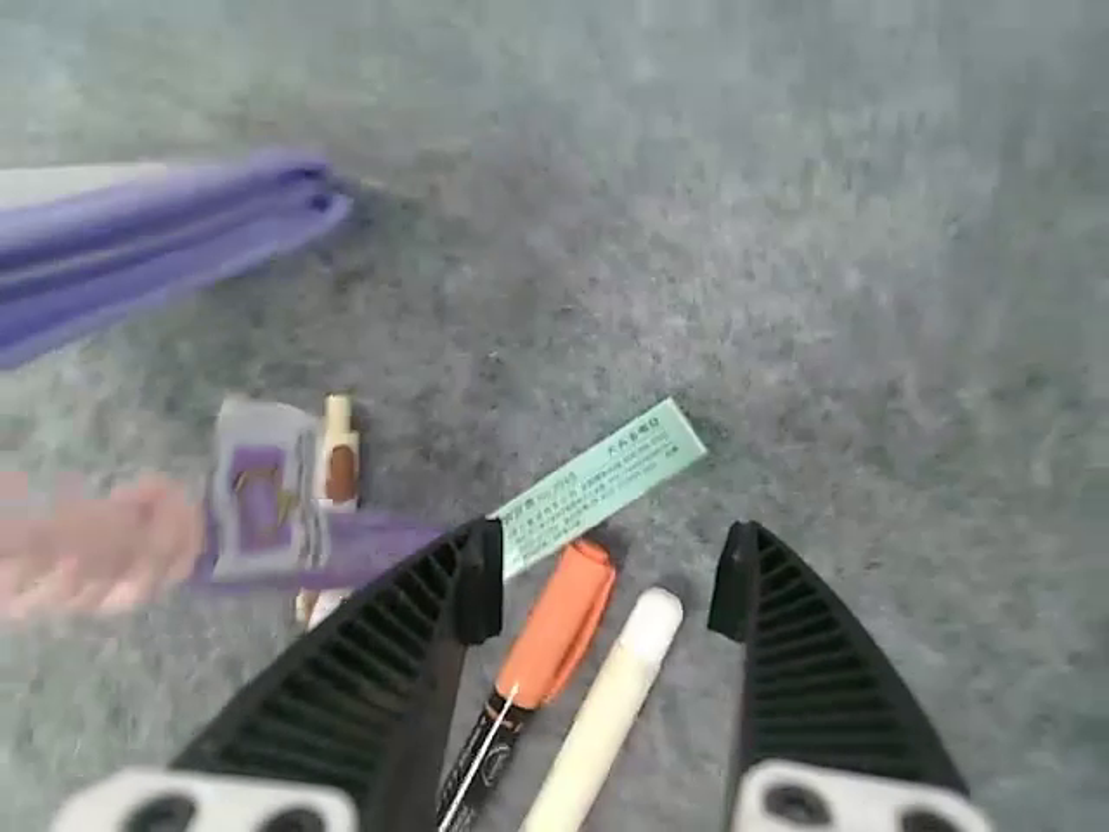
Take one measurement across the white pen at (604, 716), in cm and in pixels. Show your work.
True size ≈ 1.3 cm
Edge pixels: (581, 705), (630, 730)
Size in the image = √((630 - 581)² + (730 - 705)²) = 55 px
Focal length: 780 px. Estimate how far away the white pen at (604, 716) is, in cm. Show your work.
Depth = focal length · true size / size in the image = 780 · 1.3 / 55 = 18.4 cm
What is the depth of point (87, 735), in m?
0.218
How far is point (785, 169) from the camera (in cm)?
20.6
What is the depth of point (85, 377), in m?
0.238
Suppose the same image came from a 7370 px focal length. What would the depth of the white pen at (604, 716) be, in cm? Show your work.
Depth = focal length · true size / size in the image = 7370 · 1.3 / 55 = 174.2 cm
